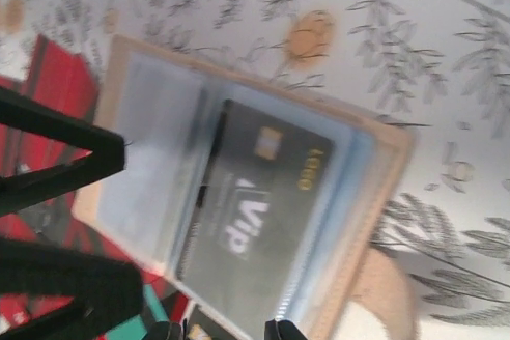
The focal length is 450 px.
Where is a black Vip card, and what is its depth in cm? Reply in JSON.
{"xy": [268, 156], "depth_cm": 17.0}
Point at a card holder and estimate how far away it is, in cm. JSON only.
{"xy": [223, 132], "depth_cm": 18.5}
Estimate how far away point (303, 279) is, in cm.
16.5
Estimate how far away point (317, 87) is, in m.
0.168
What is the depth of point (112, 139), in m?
0.187
